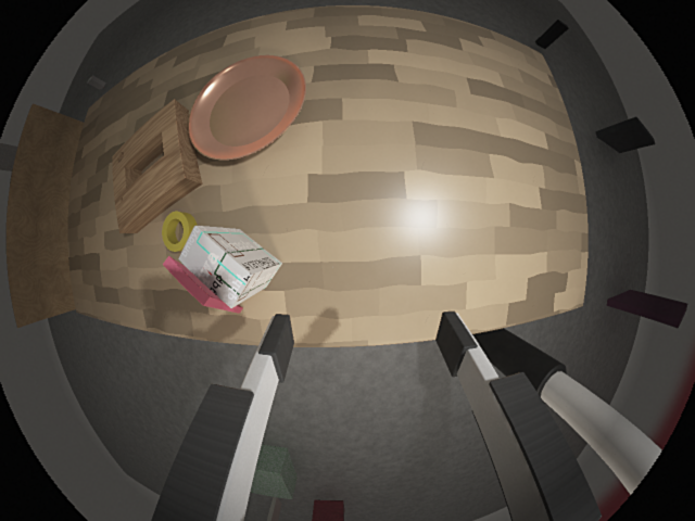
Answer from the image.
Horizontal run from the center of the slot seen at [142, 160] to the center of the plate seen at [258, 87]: 160 mm
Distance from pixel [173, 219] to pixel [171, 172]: 61 mm
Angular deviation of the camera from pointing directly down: 5 degrees
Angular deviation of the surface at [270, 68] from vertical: 59 degrees
